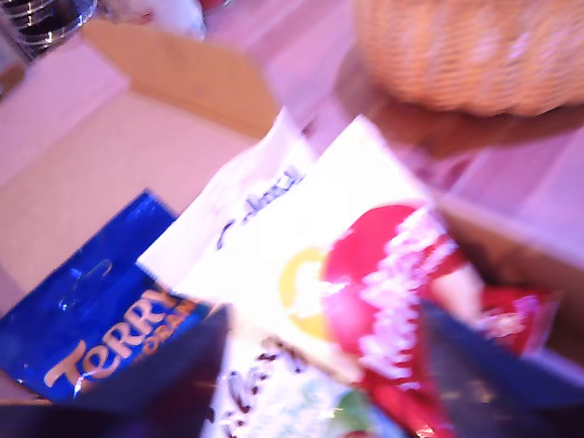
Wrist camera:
Prompt: Check whether the spot at pixel (73, 322) lies at a greater depth than the spot at pixel (270, 180). Return a boolean.
Response: False

Prompt: Estimate how far from the lens the spot at pixel (342, 353) is. (in millimeters)
Response: 207 mm

Prompt: Okay, the spot at pixel (145, 338) versus the spot at pixel (553, 393): which one's closer to the camera?
Response: The spot at pixel (553, 393)

